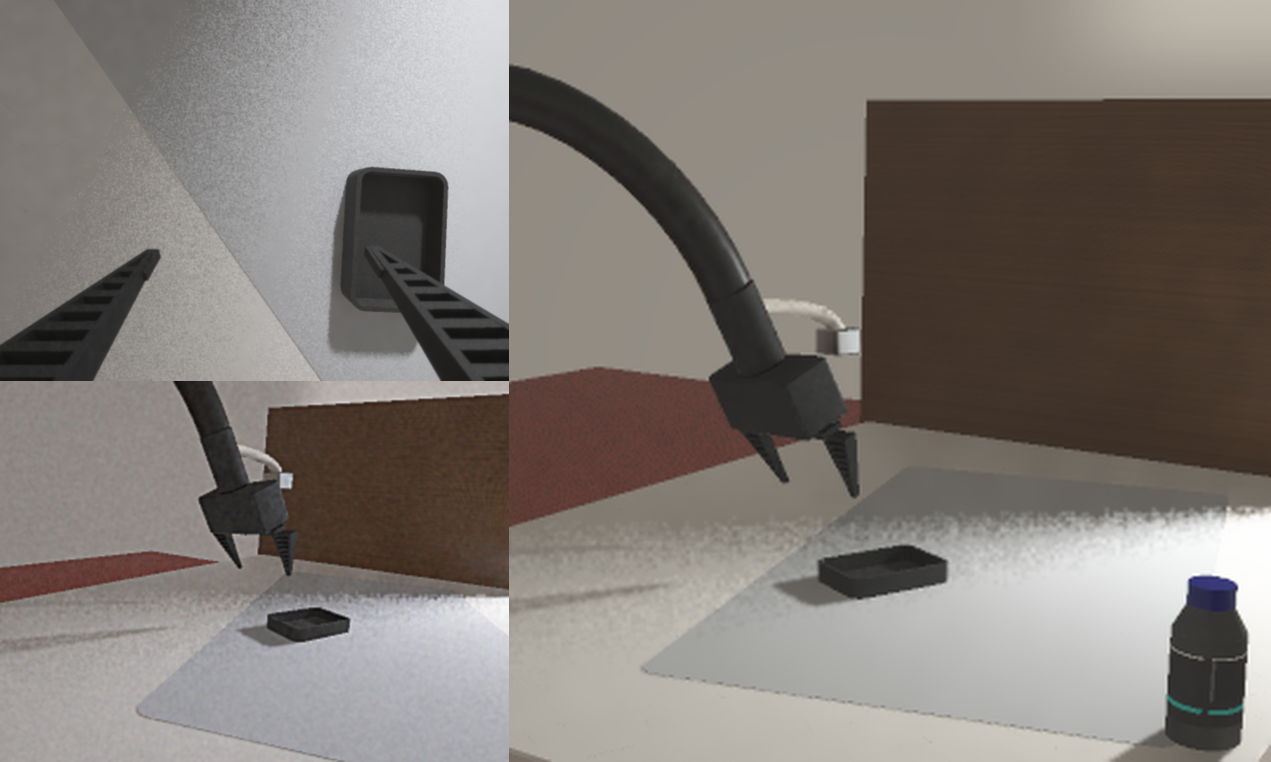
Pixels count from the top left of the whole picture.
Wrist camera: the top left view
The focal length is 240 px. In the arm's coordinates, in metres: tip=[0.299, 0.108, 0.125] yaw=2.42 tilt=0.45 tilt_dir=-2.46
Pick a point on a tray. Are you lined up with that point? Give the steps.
Tray: at (394, 225)
Where the gripper would land: (254, 233)
Gap right in the image ≈ 0.104 m
Gap up in the image ≈ 0.004 m
Image right, in the arm's axes = (cos(yaw), sin(yaw)) = (cos(2.42), sin(2.42)) = (-0.751, 0.661)
Image up, in the arm's axes = (-sin(yaw), cos(yaw)) = (-0.661, -0.751)
Move = gap right × image right + gap up × image up = 0.104 × (-0.751, 0.661) + 0.004 × (-0.661, -0.751) = (-0.081, 0.066) m
Target = tip + move = (0.299, 0.108) + (-0.081, 0.066) = (0.218, 0.174) m
Distance to move = √((-0.081)² + 0.066²) = 0.104 m
Lined up (within 0.02 m)? 0.104 ≥ 0.02, so no
